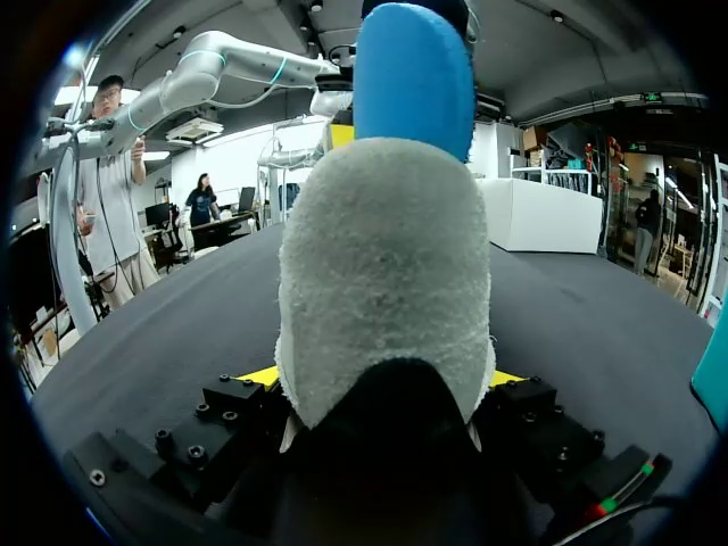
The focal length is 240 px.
The surface at (545,142) has a depth from the camera of 10 feet.
The distance from the camera to the surface at (178,230) comes out to 9 feet.
Of the surface at (528,158) and the surface at (529,437), the camera is farther from the surface at (528,158).
Looking through the camera, the surface at (521,114) is about 11 feet away.
When the surface at (224,278) and the surface at (540,226) are compared by distance to the camera, the closer is the surface at (224,278).
The real-world distance between the surface at (224,278) and the surface at (545,142) is approximately 17 feet.
